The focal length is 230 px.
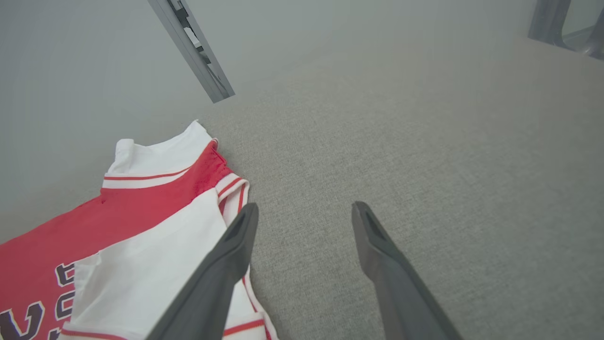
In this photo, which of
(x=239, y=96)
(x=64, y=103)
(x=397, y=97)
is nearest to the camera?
(x=397, y=97)

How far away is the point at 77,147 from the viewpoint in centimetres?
68.3

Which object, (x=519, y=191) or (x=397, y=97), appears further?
(x=397, y=97)

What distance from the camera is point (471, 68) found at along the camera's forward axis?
251 mm

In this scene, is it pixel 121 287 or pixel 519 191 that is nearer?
pixel 519 191

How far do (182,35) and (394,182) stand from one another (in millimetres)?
635

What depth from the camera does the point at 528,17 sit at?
657 millimetres

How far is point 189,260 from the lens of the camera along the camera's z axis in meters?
0.18

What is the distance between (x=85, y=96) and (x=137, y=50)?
197mm

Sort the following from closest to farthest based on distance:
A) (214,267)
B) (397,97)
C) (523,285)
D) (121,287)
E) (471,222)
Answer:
(214,267), (523,285), (471,222), (121,287), (397,97)

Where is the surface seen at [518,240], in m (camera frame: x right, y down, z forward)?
(0.134, 0.033, 0.140)

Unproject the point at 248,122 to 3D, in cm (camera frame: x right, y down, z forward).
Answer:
(-7.0, -8.6, 30.5)

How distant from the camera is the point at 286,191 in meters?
0.21

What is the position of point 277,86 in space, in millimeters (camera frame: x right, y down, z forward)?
(-38, -154, 354)

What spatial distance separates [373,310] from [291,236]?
7.4 cm

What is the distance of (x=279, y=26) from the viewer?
0.58 meters

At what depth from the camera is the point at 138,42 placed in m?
0.54

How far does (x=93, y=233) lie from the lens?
0.24 meters

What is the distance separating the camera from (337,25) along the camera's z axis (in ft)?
1.96

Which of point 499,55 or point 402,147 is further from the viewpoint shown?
point 499,55

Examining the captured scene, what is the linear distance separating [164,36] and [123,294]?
0.61 m

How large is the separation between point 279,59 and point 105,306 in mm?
638

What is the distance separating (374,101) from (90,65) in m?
0.70
